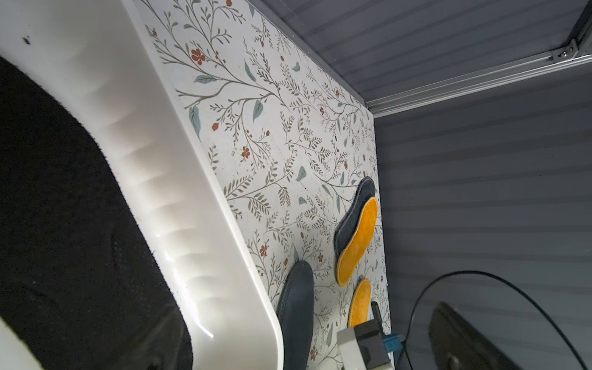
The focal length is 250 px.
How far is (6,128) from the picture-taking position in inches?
5.29

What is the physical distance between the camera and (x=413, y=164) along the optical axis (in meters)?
0.69

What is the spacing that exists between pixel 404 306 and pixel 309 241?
447 millimetres

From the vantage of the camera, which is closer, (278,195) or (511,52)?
(278,195)

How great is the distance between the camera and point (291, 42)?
0.41 metres

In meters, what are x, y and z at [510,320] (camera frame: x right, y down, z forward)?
(0.472, 0.277, 0.555)

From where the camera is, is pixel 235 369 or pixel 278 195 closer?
pixel 235 369

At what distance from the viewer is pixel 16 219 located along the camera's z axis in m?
0.13

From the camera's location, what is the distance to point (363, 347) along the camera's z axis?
9.66 inches

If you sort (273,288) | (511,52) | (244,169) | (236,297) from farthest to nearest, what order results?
(511,52) → (273,288) → (244,169) → (236,297)

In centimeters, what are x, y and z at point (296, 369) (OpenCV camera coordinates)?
(0.1, 21.5, 32.8)

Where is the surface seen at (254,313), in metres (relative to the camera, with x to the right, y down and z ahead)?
(-0.034, 0.099, 0.216)

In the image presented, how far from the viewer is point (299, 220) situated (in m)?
0.38

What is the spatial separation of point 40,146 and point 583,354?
2.784 feet

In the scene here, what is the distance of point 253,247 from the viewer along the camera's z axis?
302 millimetres

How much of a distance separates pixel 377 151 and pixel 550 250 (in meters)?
0.43

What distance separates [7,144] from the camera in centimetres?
13.4

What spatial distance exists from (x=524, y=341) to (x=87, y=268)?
2.524 ft

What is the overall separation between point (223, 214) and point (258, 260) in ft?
0.46

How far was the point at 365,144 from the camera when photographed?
65.2 cm

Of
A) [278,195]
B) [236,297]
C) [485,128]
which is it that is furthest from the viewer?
[485,128]

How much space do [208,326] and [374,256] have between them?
47.8 centimetres

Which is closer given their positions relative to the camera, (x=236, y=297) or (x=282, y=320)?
(x=236, y=297)
